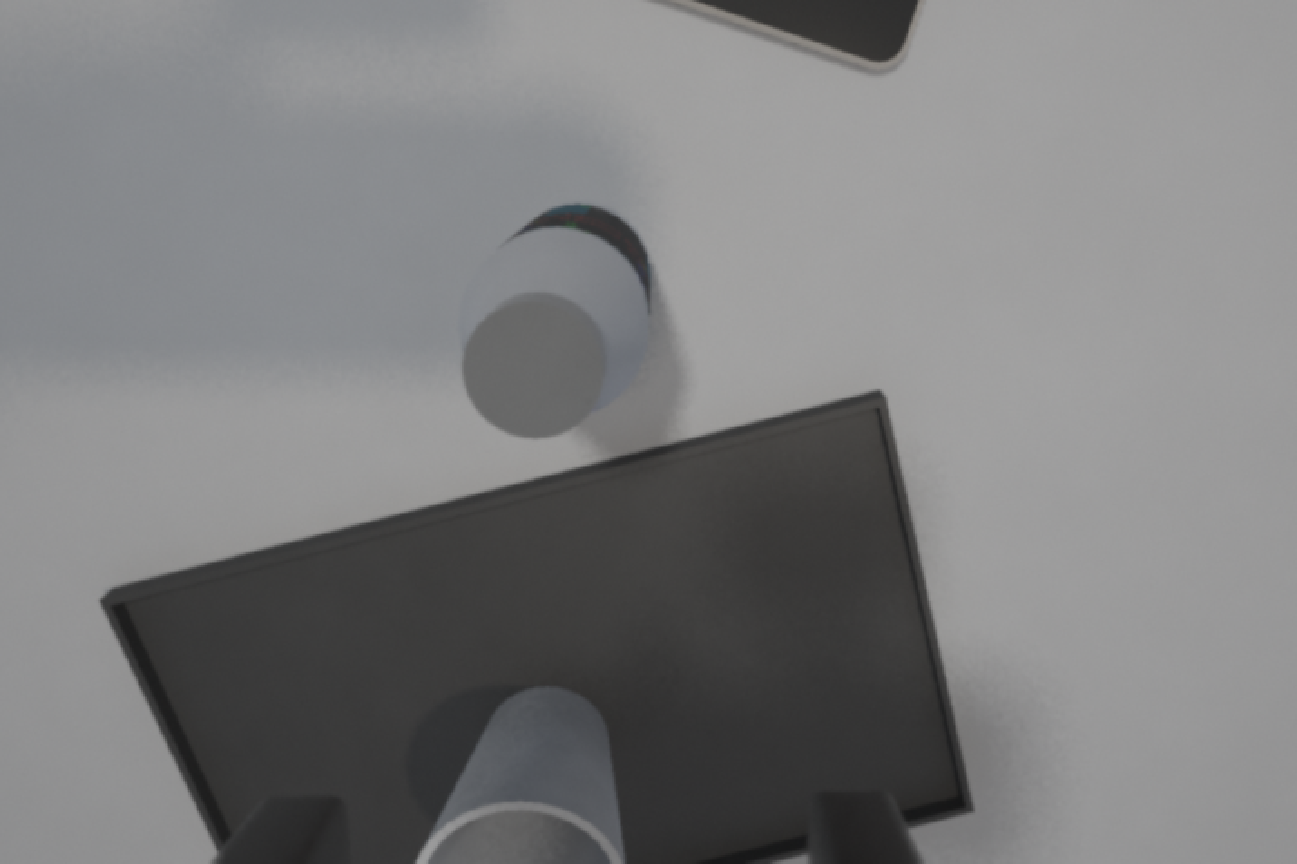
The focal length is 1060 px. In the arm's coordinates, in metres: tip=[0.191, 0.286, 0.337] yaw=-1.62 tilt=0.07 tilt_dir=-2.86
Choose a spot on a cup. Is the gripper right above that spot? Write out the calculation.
Cup: pixel (533, 772)
Going straight down, the gripper lands at: (636, 321)
Offset right in the picture ≈ -0.034 m
Offset up in the picture ≈ -0.137 m
Picture right, in the arm's axes = (cos(yaw), sin(yaw)) = (cos(-1.62), sin(-1.62)) = (-0.049, -0.999)
Picture up, in the arm's axes = (-sin(yaw), cos(yaw)) = (0.999, -0.049)
Move = offset right × picture right + offset up × picture up = -0.034 × (-0.049, -0.999) + (-0.137) × (0.999, -0.049) = (-0.135, 0.041) m
Goal = tip + move = (0.191, 0.286) + (-0.135, 0.041) = (0.056, 0.327) m
Distance to move = √((-0.135)² + 0.041²) = 0.141 m
Lined up (within 0.02 m)? 0.141 ≥ 0.02, so no
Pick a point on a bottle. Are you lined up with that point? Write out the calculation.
Bottle: pixel (551, 328)
Going straight down, the gripper lands at: (636, 321)
Offset right in the picture ≈ -0.015 m
Offset up in the picture ≈ 0.027 m
Picture right, in the arm's axes = (cos(yaw), sin(yaw)) = (cos(-1.62), sin(-1.62)) = (-0.049, -0.999)
Picture up, in the arm's axes = (-sin(yaw), cos(yaw)) = (0.999, -0.049)
Move = offset right × picture right + offset up × picture up = -0.015 × (-0.049, -0.999) + 0.027 × (0.999, -0.049) = (0.028, 0.014) m
Goal = tip + move = (0.191, 0.286) + (0.028, 0.014) = (0.219, 0.300) m
Distance to move = √(0.028² + 0.014²) = 0.031 m
Lined up (within 0.02 m)? 0.031 ≥ 0.02, so no
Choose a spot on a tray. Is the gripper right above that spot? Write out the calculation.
Tray: pixel (604, 593)
Going straight down, the gripper lands at: (636, 321)
Offset right in the picture ≈ -0.014 m
Offset up in the picture ≈ -0.105 m
Picture right, in the arm's axes = (cos(yaw), sin(yaw)) = (cos(-1.62), sin(-1.62)) = (-0.049, -0.999)
Picture up, in the arm's axes = (-sin(yaw), cos(yaw)) = (0.999, -0.049)
Move = offset right × picture right + offset up × picture up = -0.014 × (-0.049, -0.999) + (-0.105) × (0.999, -0.049) = (-0.104, 0.019) m
Goal = tip + move = (0.191, 0.286) + (-0.104, 0.019) = (0.087, 0.305) m
Distance to move = √((-0.104)² + 0.019²) = 0.106 m
Lined up (within 0.02 m)? 0.106 ≥ 0.02, so no
